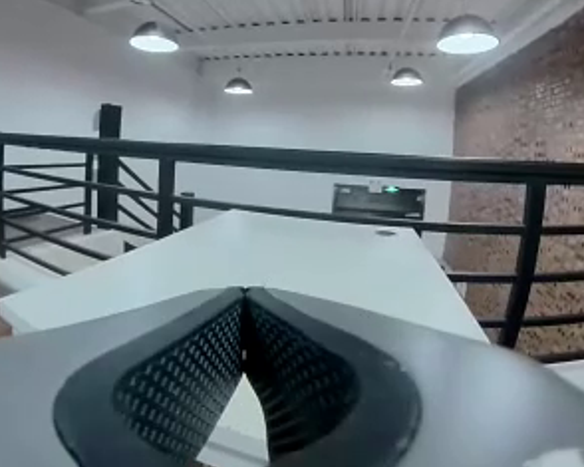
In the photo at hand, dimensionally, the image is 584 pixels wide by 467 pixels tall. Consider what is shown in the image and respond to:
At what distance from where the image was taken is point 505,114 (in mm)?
3538

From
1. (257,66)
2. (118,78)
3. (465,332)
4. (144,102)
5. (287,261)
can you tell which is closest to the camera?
(465,332)

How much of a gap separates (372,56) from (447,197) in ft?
10.527

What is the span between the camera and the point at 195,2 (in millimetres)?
3205

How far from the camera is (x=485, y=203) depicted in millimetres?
4447

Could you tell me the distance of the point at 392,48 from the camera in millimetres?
4736

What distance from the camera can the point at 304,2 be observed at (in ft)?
10.750

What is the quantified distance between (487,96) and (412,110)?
5.161ft

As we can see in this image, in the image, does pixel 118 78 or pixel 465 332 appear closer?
pixel 465 332

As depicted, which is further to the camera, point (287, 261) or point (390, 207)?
point (390, 207)

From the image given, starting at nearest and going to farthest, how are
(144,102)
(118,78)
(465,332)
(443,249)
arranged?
(465,332)
(118,78)
(144,102)
(443,249)

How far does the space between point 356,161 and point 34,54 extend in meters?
3.803

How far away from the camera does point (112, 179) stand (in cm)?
240.3

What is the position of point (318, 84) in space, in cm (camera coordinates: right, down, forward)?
(60.4, -289.0, 540.8)

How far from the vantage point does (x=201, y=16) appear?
12.107ft

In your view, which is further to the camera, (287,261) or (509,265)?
(509,265)

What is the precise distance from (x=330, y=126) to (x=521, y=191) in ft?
11.420

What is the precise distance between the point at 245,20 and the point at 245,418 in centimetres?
510.7

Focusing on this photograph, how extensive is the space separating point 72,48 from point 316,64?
4.425 m

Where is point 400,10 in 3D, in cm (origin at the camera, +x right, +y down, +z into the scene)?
(167.7, -300.9, 339.8)

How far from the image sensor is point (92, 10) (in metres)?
2.608

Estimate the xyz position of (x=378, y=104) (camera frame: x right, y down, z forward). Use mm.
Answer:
(1743, -2401, 5365)

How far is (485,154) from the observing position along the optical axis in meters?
4.222
